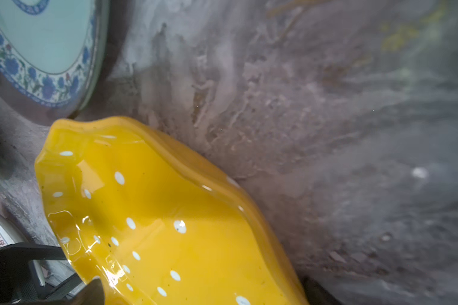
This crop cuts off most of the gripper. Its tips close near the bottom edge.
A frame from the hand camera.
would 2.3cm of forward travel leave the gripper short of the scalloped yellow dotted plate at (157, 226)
Yes

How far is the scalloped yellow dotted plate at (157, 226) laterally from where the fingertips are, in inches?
Left by 1in

